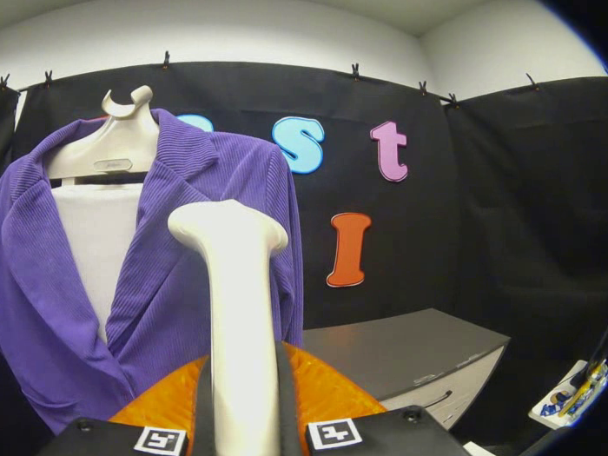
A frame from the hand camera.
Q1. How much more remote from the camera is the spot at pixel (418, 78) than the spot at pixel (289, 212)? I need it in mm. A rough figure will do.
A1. 1022

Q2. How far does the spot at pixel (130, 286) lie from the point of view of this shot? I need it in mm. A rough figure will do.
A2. 258

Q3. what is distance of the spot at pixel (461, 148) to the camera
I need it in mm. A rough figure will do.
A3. 1228

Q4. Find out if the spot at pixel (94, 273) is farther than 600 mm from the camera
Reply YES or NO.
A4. NO.

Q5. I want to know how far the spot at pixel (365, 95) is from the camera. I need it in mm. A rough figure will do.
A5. 1116

